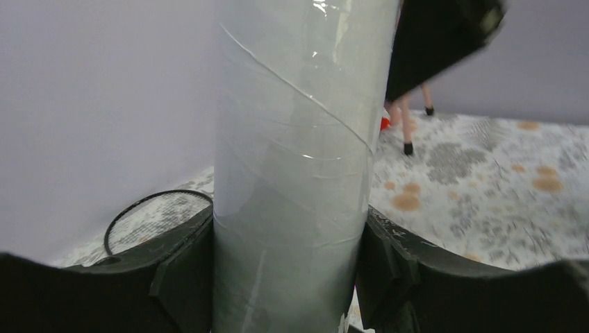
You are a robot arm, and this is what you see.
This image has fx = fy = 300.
Q1. I'd like the distance from the camera to the spot at (81, 254). Measure in cm. Use a full sentence.
A1. The camera's distance to the spot at (81, 254) comes out to 54cm.

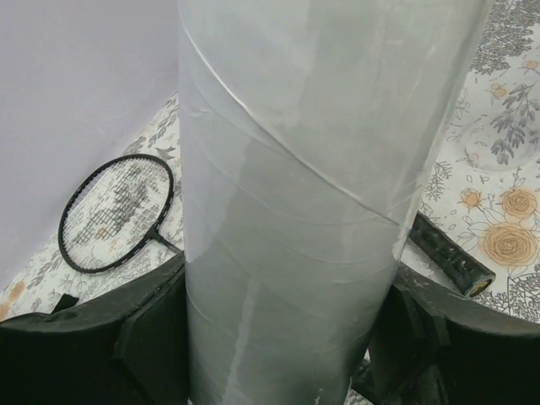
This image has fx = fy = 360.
Q2. I'd like the distance from the camera to the spot at (166, 303). Measure in cm. Use a full sentence.
A2. The camera's distance to the spot at (166, 303) comes out to 9cm.

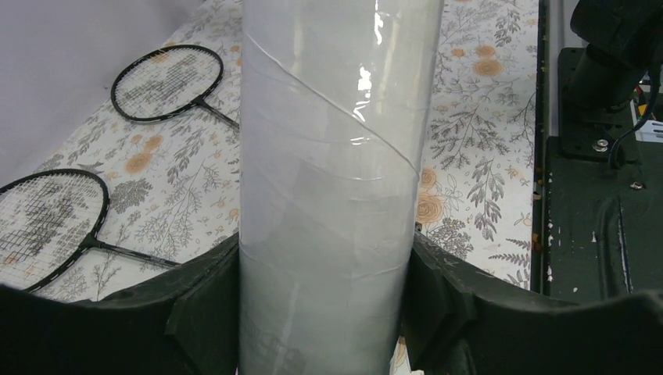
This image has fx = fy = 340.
Q3. I'd like the distance from the camera to the spot at (392, 141). Measure in cm. Use a full sentence.
A3. The camera's distance to the spot at (392, 141) comes out to 9cm.

